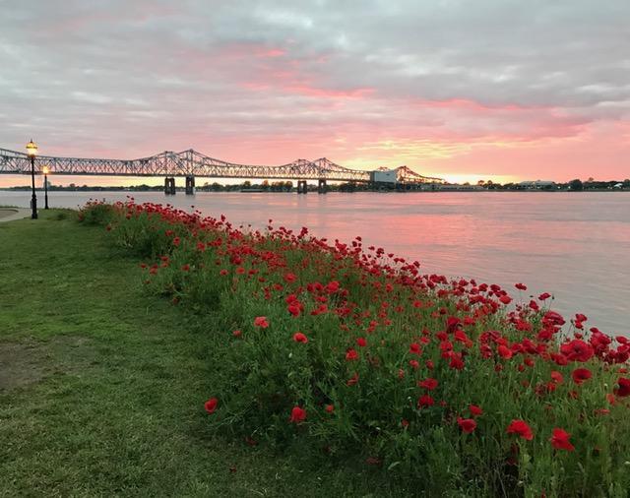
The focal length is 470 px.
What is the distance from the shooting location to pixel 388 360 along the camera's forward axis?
4113mm

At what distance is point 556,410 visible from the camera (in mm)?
3312

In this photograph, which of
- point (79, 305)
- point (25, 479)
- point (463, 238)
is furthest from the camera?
point (463, 238)

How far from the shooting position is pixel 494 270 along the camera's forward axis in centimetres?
1869

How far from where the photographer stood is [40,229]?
19094mm

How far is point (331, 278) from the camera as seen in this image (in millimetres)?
8664

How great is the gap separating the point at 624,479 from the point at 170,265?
811 centimetres

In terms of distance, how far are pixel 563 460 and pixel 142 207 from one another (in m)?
15.6

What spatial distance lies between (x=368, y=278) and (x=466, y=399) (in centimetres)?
529

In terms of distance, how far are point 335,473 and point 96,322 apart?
16.3 feet

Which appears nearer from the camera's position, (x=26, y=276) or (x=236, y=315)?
(x=236, y=315)

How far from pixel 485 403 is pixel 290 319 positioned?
224 cm

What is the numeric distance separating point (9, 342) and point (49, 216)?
25.0 meters

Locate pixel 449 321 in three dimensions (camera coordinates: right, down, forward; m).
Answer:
(1.08, 0.58, 3.75)

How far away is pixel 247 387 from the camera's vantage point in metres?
4.41

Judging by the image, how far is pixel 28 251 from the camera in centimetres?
1367

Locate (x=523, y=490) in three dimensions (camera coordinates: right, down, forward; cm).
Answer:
(139, 161, 312)

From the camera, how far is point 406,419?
354cm

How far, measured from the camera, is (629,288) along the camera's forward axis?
15266mm

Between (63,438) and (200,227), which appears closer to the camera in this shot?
(63,438)

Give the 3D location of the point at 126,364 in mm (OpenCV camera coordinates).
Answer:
(-2238, 1373, 5562)

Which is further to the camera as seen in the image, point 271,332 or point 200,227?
point 200,227

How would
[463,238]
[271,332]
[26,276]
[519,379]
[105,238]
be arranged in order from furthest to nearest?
[463,238] → [105,238] → [26,276] → [271,332] → [519,379]
